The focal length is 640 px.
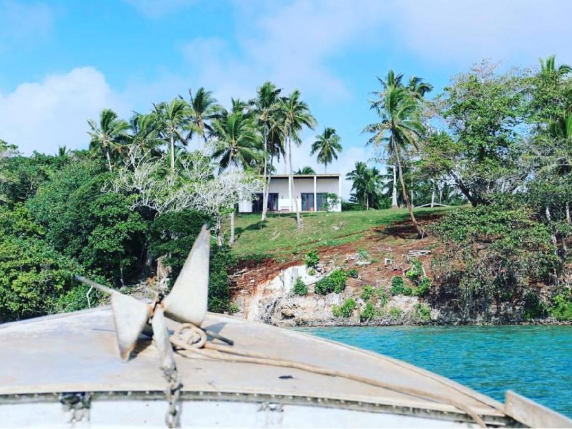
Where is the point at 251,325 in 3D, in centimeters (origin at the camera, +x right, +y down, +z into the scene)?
(-71, 229, 1324)

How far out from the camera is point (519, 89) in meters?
43.5

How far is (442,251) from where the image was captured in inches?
1432

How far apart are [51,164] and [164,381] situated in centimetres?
5363

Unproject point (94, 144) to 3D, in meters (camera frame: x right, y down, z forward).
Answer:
(-16.17, -5.90, 54.60)

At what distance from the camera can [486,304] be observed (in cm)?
3449

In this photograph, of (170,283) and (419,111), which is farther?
(419,111)

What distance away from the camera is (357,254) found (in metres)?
41.9

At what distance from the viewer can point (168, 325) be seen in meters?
11.9

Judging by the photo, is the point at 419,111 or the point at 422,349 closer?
the point at 422,349

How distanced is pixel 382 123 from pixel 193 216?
50.4 ft

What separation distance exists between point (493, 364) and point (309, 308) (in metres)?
16.8

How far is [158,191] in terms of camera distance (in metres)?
41.8

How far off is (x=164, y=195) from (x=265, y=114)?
18101 mm

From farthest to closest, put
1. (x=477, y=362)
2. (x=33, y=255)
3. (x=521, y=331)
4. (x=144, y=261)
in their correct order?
(x=144, y=261) > (x=33, y=255) > (x=521, y=331) > (x=477, y=362)

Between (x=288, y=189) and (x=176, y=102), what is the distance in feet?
72.7

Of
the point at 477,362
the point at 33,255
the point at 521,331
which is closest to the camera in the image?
the point at 477,362

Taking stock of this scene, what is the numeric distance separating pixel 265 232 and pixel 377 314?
20816 mm

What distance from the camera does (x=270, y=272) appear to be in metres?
40.6

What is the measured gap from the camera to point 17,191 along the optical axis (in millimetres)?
51164

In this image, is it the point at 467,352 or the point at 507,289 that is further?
the point at 507,289

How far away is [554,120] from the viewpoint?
45983 mm

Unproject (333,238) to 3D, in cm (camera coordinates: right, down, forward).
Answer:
(364, 178, 4863)
